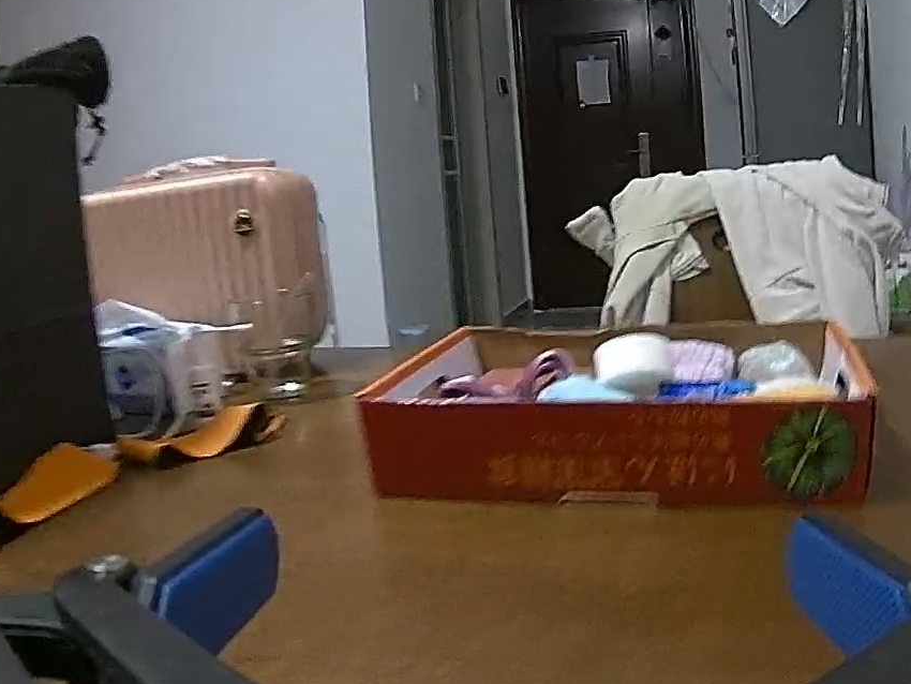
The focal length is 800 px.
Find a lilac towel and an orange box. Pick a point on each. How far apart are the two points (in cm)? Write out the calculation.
Lilac towel: at (697, 361), depth ≈ 64.3 cm
Orange box: at (738, 448), depth ≈ 46.0 cm
Offset in the image plane ≈ 4.6 cm
Depth offset = 64.3 − 46.0 = 18.3 cm
Straight-line distance = √(offset in the image plane² + depth offset²) = √(4.6² + 18.3²) = 18.9 cm
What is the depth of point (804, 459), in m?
0.452
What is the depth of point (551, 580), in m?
0.404
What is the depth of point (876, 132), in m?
2.954
